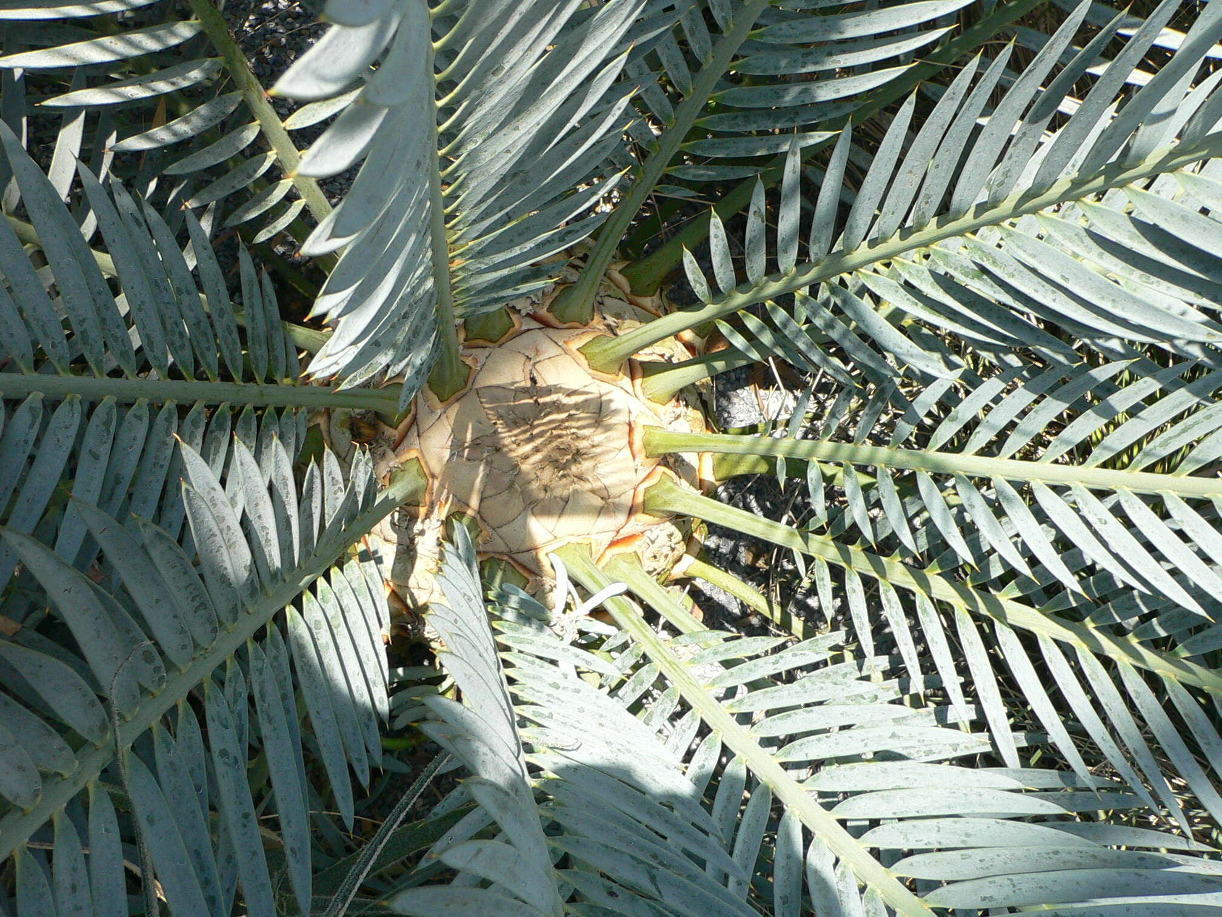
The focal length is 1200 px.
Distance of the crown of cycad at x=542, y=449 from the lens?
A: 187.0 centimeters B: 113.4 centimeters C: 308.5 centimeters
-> B: 113.4 centimeters
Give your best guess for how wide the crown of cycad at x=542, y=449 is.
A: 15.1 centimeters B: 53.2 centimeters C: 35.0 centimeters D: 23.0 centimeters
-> D: 23.0 centimeters
